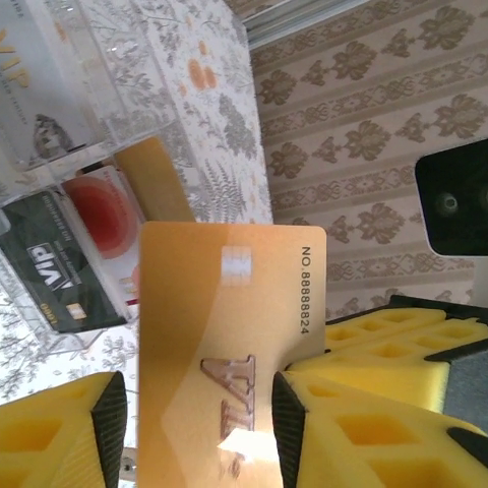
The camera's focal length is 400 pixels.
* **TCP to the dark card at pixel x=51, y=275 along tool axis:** 5.1 in
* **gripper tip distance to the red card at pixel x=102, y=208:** 6.2 in
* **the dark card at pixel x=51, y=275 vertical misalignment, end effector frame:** down: 1.8 in
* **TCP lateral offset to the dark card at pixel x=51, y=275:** left: 3.3 in
